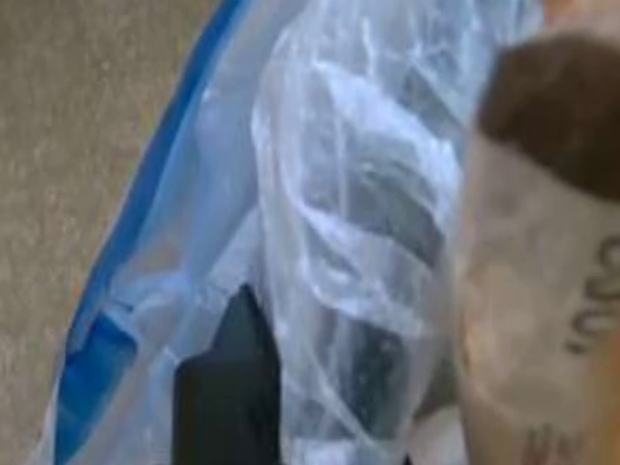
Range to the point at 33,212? 50.9 cm.
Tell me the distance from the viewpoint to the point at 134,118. 58.0 cm.
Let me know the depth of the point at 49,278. 48.9 cm.
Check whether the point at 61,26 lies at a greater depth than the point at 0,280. Yes.
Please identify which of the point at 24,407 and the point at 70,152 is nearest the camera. The point at 24,407.
